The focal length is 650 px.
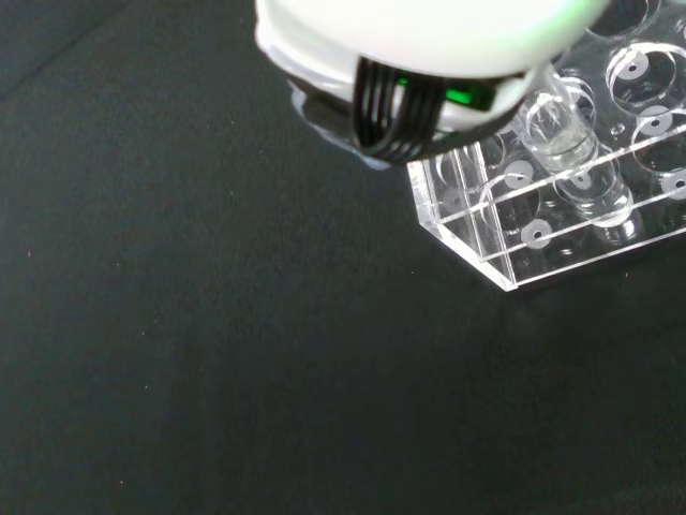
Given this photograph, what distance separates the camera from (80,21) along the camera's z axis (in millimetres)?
437

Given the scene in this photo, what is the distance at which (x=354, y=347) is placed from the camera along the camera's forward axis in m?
0.263

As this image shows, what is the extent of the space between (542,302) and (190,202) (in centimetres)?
18.8

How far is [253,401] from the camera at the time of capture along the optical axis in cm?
28.1

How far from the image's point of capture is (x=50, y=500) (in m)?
0.330

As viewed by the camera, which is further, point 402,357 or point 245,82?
point 245,82

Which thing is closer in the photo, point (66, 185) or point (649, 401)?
point (649, 401)

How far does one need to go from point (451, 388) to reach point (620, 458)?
0.059m

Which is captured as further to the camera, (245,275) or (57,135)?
(57,135)

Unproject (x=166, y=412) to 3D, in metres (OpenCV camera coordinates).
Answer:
(-0.083, 0.072, 0.305)

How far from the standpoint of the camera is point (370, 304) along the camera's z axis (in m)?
0.264

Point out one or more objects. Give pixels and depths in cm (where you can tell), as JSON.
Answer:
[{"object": "rack", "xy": [536, 231], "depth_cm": 23.3}, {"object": "clear test tube", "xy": [579, 161]}]

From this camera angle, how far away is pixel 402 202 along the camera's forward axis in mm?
269

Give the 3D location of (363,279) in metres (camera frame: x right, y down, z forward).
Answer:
(0.007, 0.009, 0.269)

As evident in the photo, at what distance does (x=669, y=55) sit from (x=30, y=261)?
35.0 cm

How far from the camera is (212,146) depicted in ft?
1.109

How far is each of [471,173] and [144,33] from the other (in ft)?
0.841

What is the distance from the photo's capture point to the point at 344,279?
27.4cm
